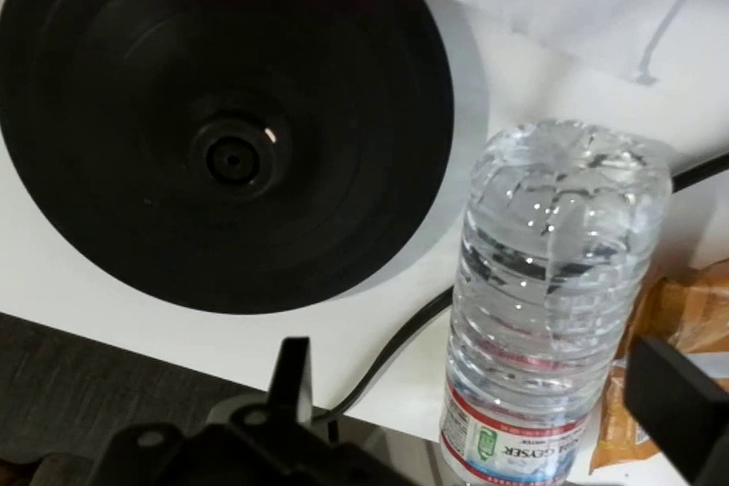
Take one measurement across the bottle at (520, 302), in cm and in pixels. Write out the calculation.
Physical size ≈ 6.0 cm
Endpoints: (456, 284), (623, 331)
Apparent size = √((623 - 456)² + (331 - 284)²) = 173 px
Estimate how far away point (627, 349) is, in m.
0.260
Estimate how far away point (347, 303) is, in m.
0.260
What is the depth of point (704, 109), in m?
0.223
